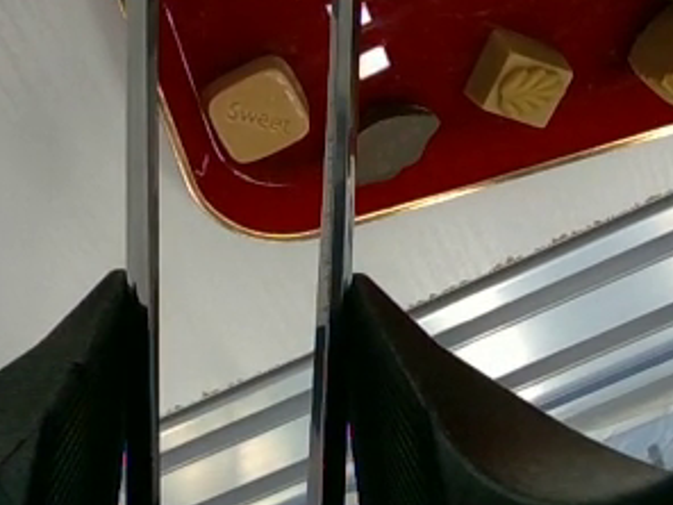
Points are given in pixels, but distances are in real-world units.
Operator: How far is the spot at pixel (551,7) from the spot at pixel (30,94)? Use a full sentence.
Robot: Measured point to point, the spot at pixel (551,7) and the spot at pixel (30,94) are 0.147 meters apart.
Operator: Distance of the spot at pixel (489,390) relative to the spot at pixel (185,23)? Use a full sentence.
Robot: The spot at pixel (185,23) and the spot at pixel (489,390) are 0.166 meters apart.
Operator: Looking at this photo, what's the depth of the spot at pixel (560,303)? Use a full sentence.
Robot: The distance from the camera to the spot at pixel (560,303) is 0.314 meters.
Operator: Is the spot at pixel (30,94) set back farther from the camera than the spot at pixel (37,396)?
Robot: Yes.
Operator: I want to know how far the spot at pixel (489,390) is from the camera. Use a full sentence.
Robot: The spot at pixel (489,390) has a depth from the camera of 0.099 meters.
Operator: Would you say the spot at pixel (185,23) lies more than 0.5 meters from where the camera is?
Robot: No.
